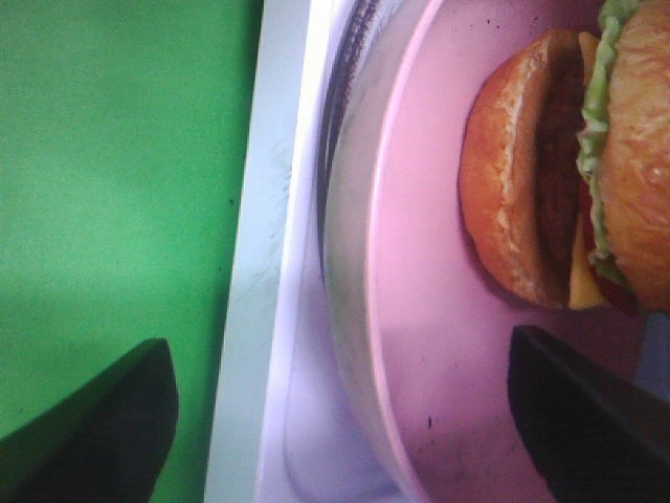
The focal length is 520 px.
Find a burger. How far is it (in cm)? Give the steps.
Pixel: (563, 173)
Opposite edges: (564, 29), (564, 306)
Size in pixels = 306 − 29 = 277 px
True size ≈ 10.3 cm
Distance = focal length × true size / size in pixels = 520 × 10.3 / 277 = 19.3 cm
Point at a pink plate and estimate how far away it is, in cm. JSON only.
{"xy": [422, 320], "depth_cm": 18.8}
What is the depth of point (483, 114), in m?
0.192
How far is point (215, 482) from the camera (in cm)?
17.1
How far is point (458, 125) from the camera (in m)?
0.195
